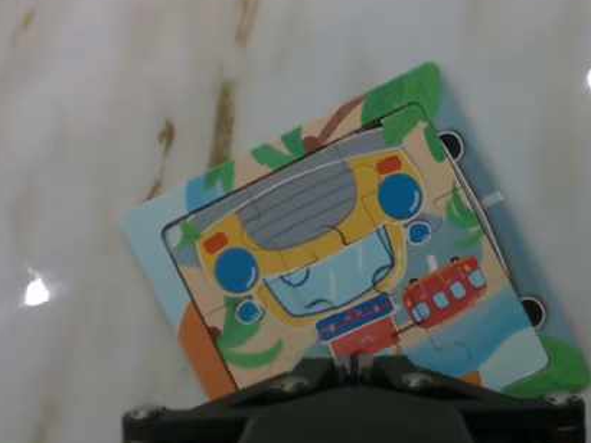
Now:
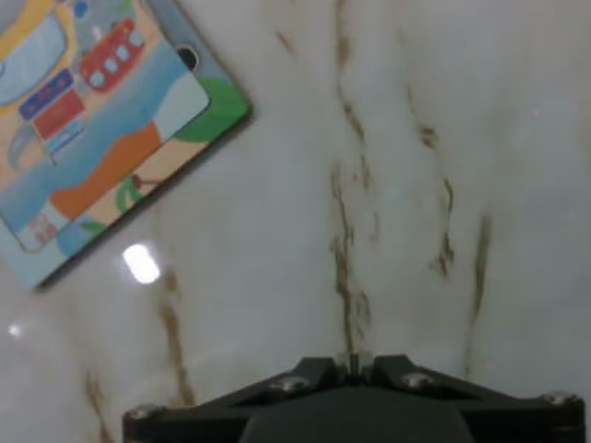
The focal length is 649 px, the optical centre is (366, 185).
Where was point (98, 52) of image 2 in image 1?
[429, 284]
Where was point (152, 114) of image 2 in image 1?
[478, 363]
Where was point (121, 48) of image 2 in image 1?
[457, 285]
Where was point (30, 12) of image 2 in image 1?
[356, 222]
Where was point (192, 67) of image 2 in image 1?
[536, 322]
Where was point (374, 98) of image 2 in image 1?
out of view
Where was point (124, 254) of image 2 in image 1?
out of view
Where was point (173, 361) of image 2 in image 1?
out of view
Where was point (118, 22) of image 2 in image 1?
[460, 257]
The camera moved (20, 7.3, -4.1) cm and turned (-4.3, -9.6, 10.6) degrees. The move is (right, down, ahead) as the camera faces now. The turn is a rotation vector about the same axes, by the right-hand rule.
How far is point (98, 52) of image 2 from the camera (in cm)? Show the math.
Same point in image 1: (429, 284)
Lens distortion: small
Corrected for the turn = (429, 284) rotated by (4.3, 9.6, -10.6) degrees = (553, 213)
Shift in x = 553 - 98 = 455 px
Pixels from centre = 553 - 366 = 187 px
Depth = (focal length * move right - pixels from centre * move ahead) / shift = (649 * 20 - 187 * (-4.1)) / 455 = (12980 - (-766.7)) / 455 = 13746.7 / 455 = 30.2 cm
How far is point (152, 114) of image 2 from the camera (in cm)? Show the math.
Same point in image 1: (478, 363)
Lens distortion: small
Corrected for the turn = (478, 363) rotated by (4.3, 9.6, -10.6) degrees = (619, 285)
Shift in x = 619 - 152 = 467 px
Pixels from centre = 619 - 366 = 253 px
Depth = (focal length * move right - pixels from centre * move ahead) / shift = (649 * 20 - 253 * (-4.1)) / 467 = (12980 - (-1037.3)) / 467 = 14017.3 / 467 = 30.0 cm
